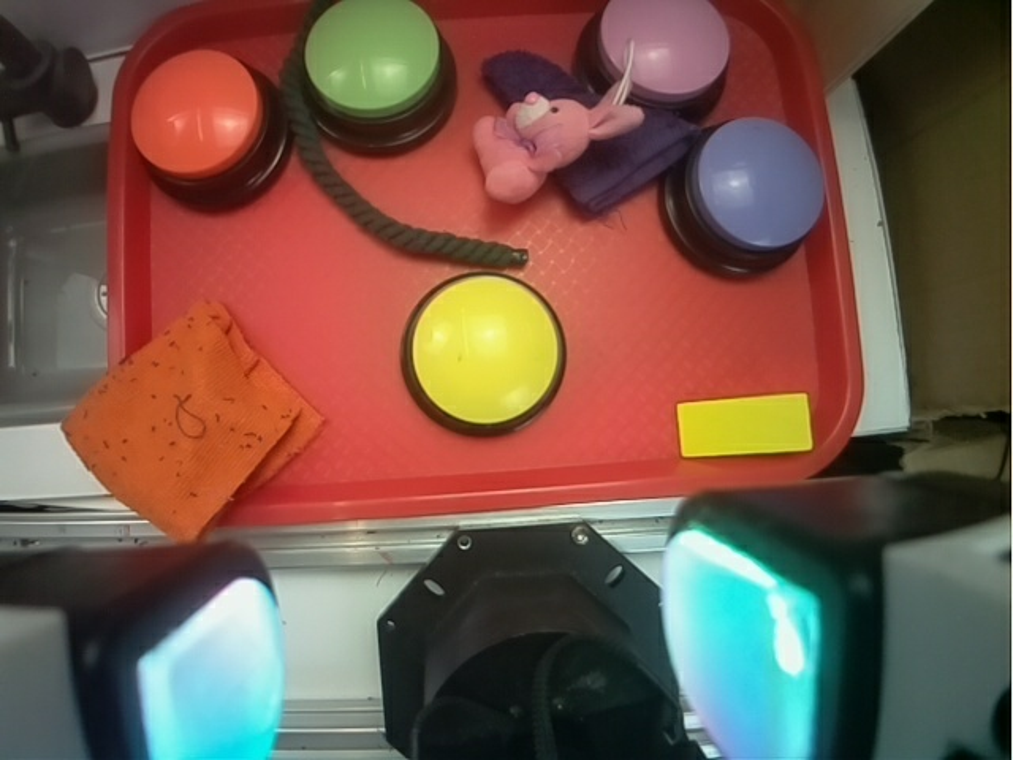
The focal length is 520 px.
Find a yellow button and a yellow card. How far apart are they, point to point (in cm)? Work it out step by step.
Yellow button: at (483, 352), depth ≈ 25.3 cm
Yellow card: at (746, 426), depth ≈ 27.8 cm
Offset across the image ≈ 14.7 cm
Depth offset = 27.8 - 25.3 = 2.5 cm
Distance = √(offset across the image² + depth offset²) = √(14.7² + 2.5²) = 14.9 cm
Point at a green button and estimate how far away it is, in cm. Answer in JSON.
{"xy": [375, 56], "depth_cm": 25.8}
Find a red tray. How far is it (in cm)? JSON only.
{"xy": [633, 364], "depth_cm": 28.7}
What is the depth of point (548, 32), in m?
0.296
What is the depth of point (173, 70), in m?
0.256
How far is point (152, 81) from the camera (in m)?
0.256
